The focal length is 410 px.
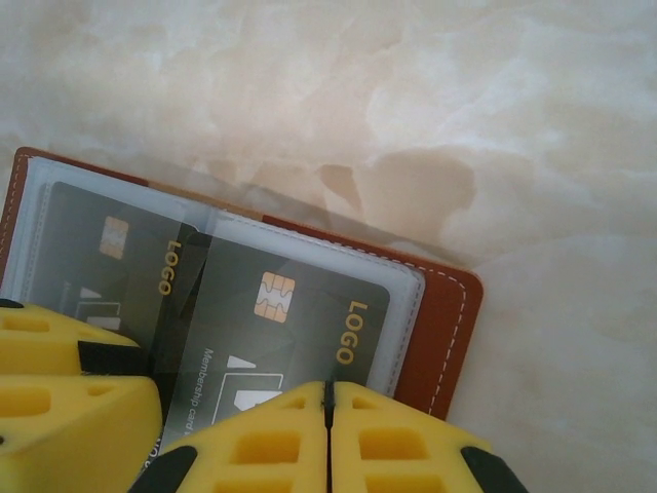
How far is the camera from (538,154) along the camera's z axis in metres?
0.09

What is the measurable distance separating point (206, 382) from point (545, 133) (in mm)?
101

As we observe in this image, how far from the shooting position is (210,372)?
0.335ft

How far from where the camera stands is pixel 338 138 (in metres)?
0.11

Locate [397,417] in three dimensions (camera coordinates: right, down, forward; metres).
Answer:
(0.012, 0.030, 0.073)

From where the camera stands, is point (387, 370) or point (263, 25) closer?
point (387, 370)

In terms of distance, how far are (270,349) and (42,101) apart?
0.423 ft

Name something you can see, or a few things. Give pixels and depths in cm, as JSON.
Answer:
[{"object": "reddish-brown card holder", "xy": [447, 329], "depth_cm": 9.3}, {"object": "dark chip card", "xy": [298, 308], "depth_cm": 9.7}]

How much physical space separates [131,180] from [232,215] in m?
0.04

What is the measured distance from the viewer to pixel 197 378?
10.3 cm

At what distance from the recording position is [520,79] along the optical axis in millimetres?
94

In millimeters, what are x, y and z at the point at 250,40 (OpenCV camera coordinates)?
(-23, -62, 118)

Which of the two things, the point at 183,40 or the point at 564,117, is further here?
the point at 183,40

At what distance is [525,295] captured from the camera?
0.303 feet

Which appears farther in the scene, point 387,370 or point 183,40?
point 183,40

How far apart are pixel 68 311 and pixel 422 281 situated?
0.10m

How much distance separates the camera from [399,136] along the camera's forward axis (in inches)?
4.04

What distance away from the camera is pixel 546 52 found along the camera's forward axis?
92 mm
